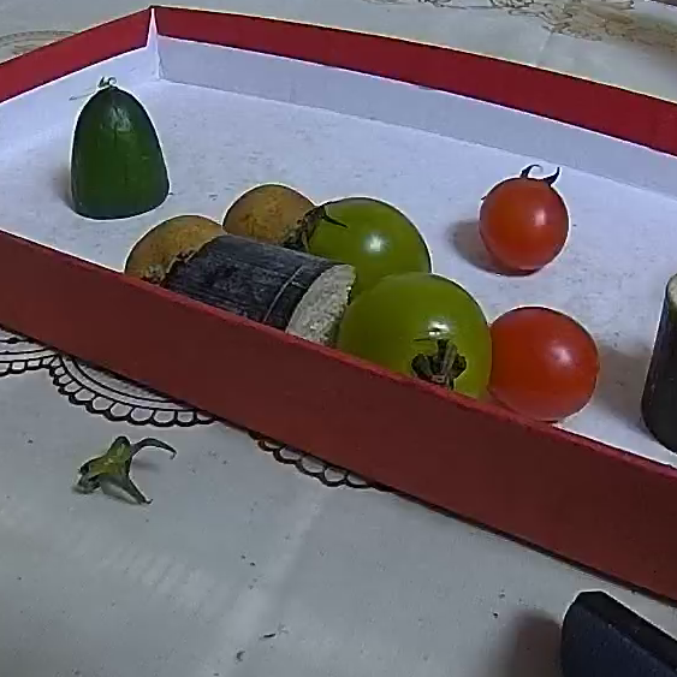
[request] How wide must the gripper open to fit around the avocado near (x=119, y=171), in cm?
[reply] The real-world width of the avocado near (x=119, y=171) is close to 2.9cm.
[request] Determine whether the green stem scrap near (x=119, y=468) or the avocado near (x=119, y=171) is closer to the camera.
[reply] Between the green stem scrap near (x=119, y=468) and the avocado near (x=119, y=171), the one that comes first in depth is the green stem scrap.
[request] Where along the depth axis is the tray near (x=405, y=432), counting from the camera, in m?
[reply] The tray near (x=405, y=432) is at a depth of 0.167m.
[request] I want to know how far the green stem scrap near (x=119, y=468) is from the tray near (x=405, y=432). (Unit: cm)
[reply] As the crow flies, the green stem scrap near (x=119, y=468) to the tray near (x=405, y=432) is 6.2cm.
